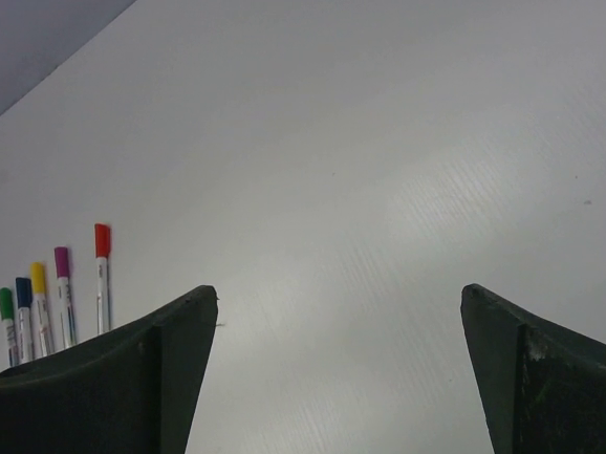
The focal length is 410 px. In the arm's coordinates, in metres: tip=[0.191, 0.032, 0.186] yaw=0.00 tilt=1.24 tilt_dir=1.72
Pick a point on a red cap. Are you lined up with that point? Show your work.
Red cap: at (102, 232)
Where the gripper would land if lowered vertically: (434, 339)
Offset right in the picture ≈ -0.358 m
Offset up in the picture ≈ 0.131 m
Picture right, in the arm's axes = (cos(yaw), sin(yaw)) = (cos(0.00), sin(0.00)) = (1.000, 0.000)
Picture up, in the arm's axes = (-sin(yaw), cos(yaw)) = (0.000, 1.000)
Move = offset right × picture right + offset up × picture up = -0.358 × (1.000, 0.000) + 0.131 × (0.000, 1.000) = (-0.358, 0.131) m
Target = tip + move = (0.191, 0.032) + (-0.358, 0.131) = (-0.167, 0.163) m
Length of the move = √((-0.358)² + 0.131²) = 0.381 m
Lined up (within 0.02 m)? 0.381 ≥ 0.02, so no
